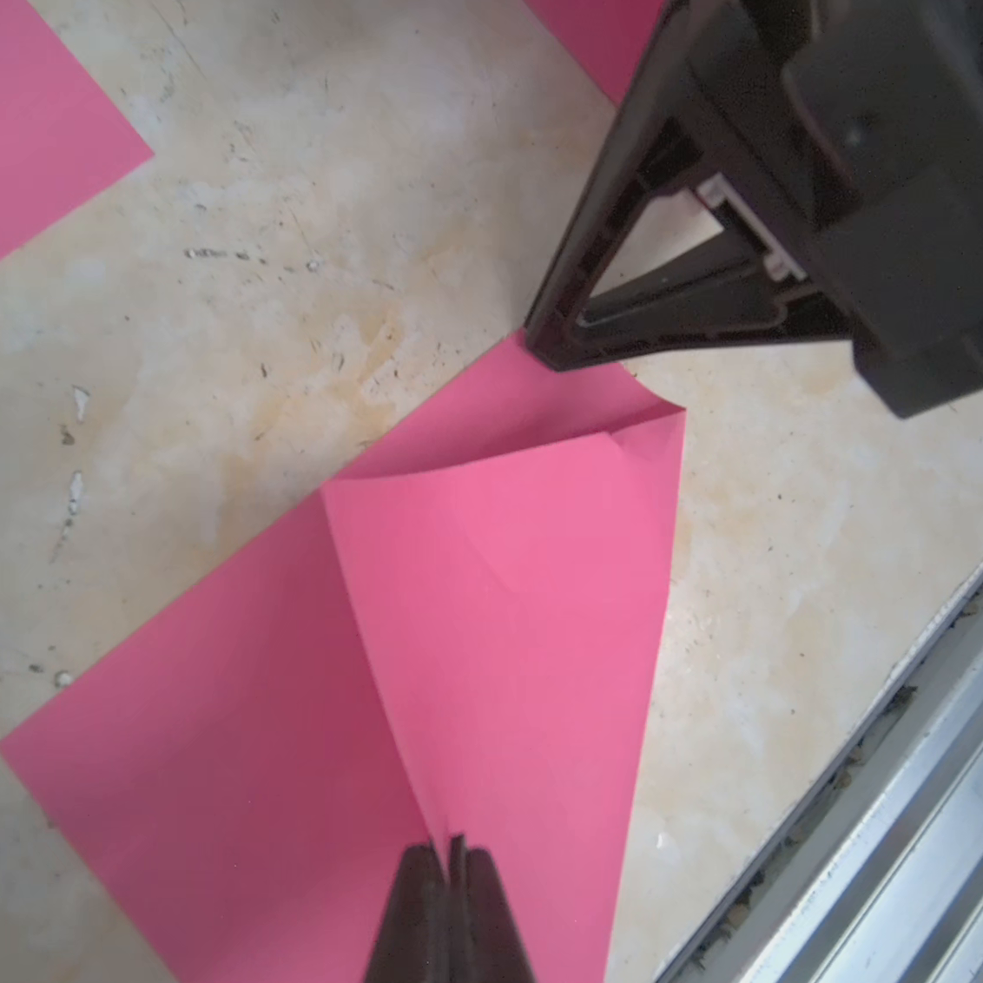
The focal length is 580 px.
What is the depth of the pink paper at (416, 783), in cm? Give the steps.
Actual size ≈ 15.4 cm
Opposite edges: (175, 975), (667, 585)
Size in the image = sqrt((667 - 175)^2 + (975 - 585)^2) = 628 px
Distance = focal length * actual size / size in the image = 580 * 15.4 / 628 = 14.2 cm
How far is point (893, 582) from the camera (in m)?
0.189
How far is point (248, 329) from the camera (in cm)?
15.4
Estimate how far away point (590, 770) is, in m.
0.155
